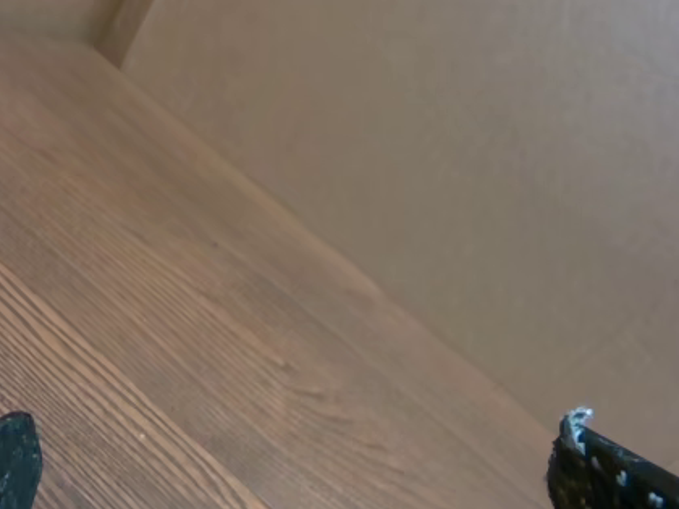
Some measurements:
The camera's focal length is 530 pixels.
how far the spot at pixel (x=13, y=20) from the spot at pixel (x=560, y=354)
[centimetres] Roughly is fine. Close to 74 centimetres.
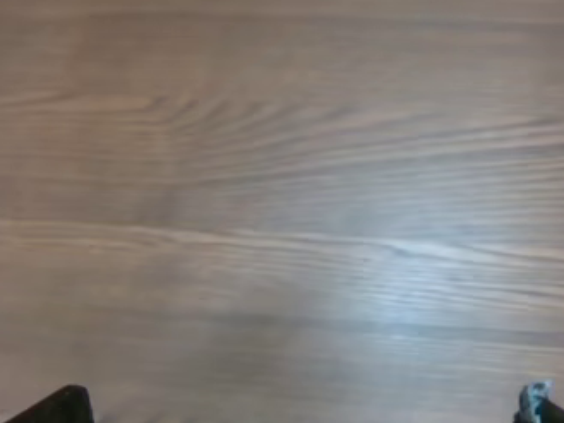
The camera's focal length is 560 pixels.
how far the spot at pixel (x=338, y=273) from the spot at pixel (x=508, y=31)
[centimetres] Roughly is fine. Close to 28 centimetres.
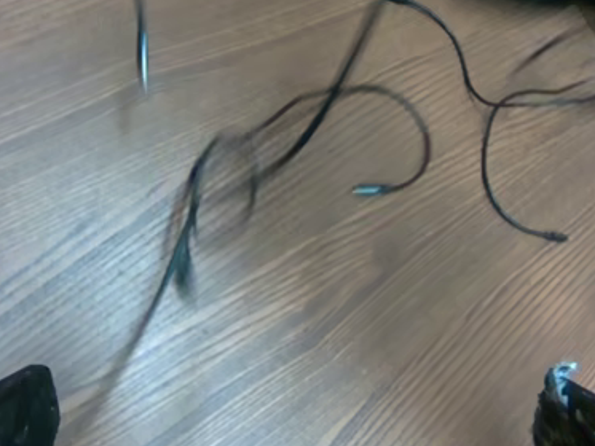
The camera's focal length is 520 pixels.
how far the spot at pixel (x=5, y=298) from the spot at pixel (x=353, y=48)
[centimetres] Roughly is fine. Close to 45 centimetres.
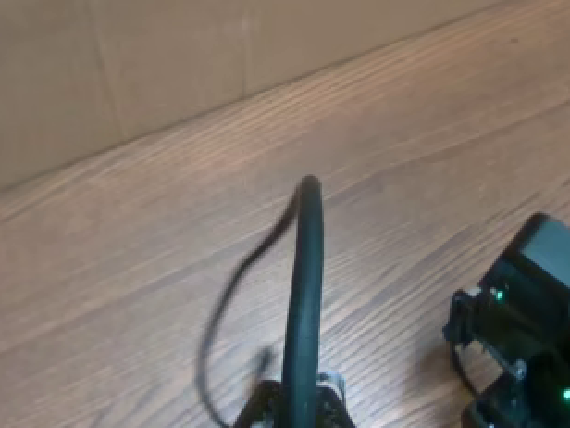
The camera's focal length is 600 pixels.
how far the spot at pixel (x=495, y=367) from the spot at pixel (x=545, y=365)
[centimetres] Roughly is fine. Close to 17 centimetres.
